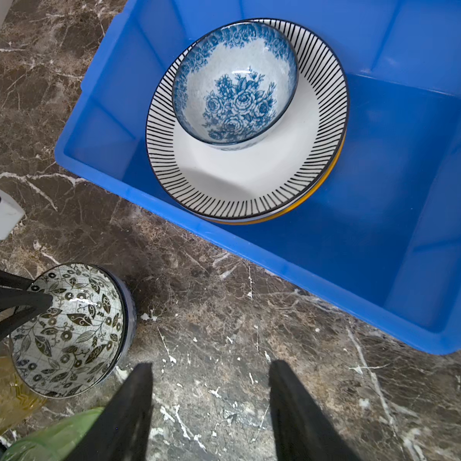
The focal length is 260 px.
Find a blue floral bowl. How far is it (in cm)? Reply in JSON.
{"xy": [235, 82], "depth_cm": 28.0}
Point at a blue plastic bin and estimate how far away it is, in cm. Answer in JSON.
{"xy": [392, 244], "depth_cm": 24.9}
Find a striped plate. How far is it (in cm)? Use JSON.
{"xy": [246, 186], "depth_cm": 26.8}
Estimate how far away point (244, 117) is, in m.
0.276
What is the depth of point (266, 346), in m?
0.269
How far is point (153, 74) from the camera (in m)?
0.333
